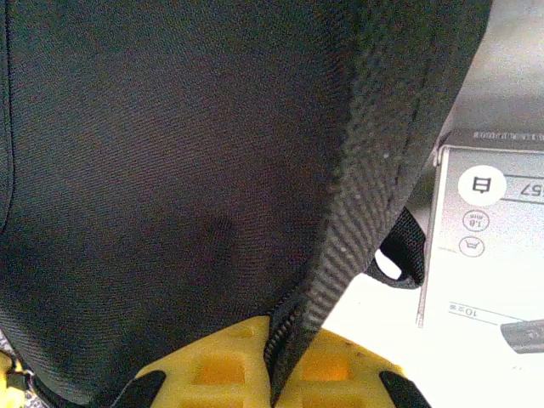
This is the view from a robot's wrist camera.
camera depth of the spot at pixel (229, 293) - 15.2 cm
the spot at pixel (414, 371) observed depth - 20.1 cm
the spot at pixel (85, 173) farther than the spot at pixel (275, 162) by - 3.3 cm
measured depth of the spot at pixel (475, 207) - 11.7 cm
